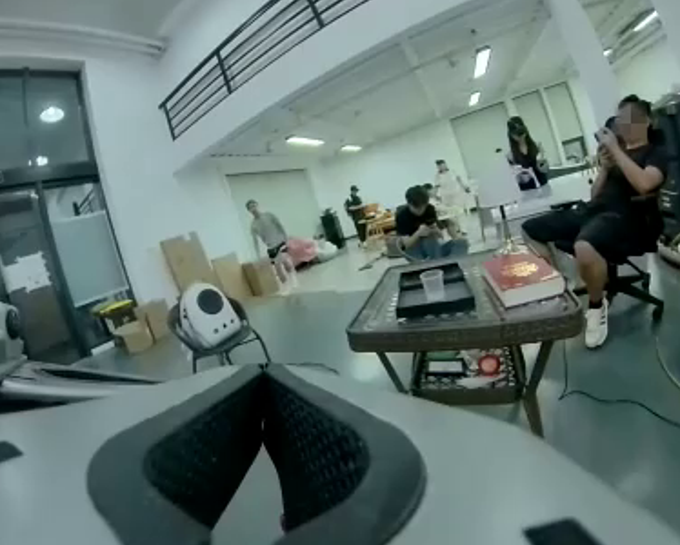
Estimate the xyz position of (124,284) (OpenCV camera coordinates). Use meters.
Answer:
(-3.094, 0.272, 3.228)

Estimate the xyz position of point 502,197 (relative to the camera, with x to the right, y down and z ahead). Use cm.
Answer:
(57.8, -24.2, 92.4)

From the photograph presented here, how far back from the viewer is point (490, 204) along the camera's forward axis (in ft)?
3.141

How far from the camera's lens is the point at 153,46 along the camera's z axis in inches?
122.95

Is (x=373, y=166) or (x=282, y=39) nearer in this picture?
(x=282, y=39)

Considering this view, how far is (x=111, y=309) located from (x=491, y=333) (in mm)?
3910

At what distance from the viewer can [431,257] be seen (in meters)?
2.698

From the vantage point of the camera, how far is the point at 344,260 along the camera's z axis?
20.211ft

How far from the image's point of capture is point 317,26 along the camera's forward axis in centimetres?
238.7

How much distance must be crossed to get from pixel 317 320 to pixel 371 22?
3.021 metres

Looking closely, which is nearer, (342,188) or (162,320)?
(162,320)

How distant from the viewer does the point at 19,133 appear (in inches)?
70.14

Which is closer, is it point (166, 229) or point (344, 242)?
point (166, 229)

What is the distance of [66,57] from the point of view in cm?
199.7

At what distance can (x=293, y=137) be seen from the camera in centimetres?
424.8

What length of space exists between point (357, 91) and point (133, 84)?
3.787 meters

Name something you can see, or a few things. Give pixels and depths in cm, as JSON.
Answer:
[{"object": "cup", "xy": [433, 282], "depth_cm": 85.7}]

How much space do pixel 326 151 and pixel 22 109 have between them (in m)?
6.146
